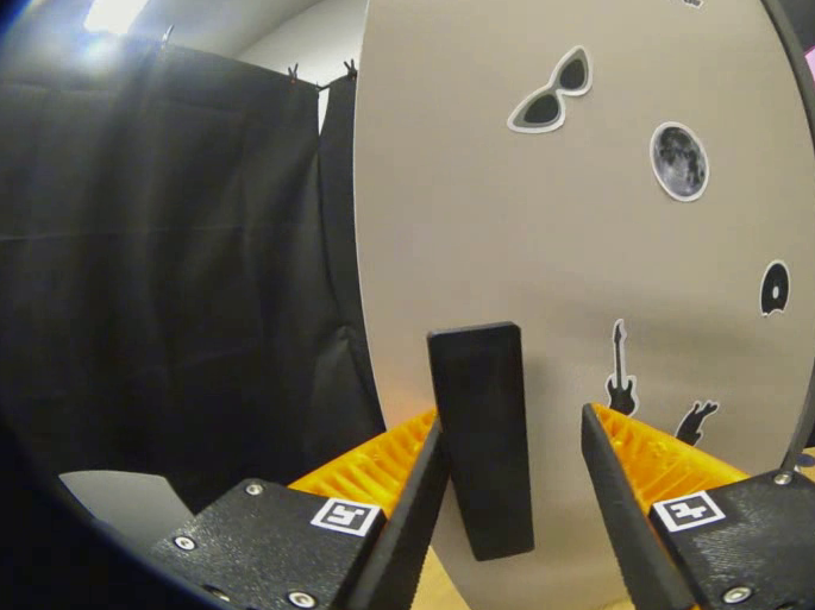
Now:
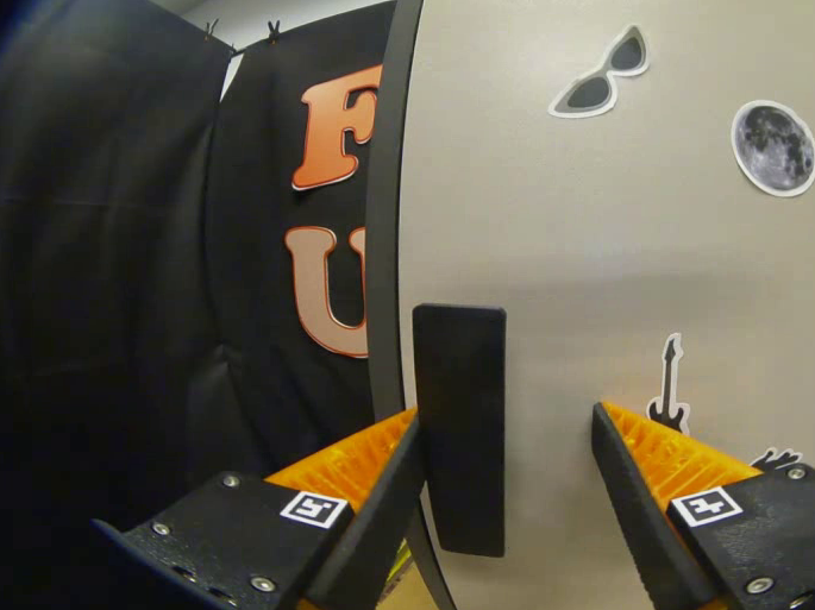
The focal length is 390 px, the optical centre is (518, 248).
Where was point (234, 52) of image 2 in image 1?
[320, 89]
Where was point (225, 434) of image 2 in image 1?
[342, 402]
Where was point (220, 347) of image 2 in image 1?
[342, 330]
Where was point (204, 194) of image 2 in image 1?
[318, 208]
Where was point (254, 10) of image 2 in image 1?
[326, 45]
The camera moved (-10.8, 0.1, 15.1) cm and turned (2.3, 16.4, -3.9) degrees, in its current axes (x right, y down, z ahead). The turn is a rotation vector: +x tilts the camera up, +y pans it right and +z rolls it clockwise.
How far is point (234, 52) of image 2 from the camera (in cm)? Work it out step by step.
Same point in image 1: (320, 89)
Lens distortion: too large to triangulate
Estimated depth ≈ 84.8 cm
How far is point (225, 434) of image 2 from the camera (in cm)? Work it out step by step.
Same point in image 1: (342, 402)
Lens distortion: too large to triangulate
Estimated depth ≈ 65.4 cm
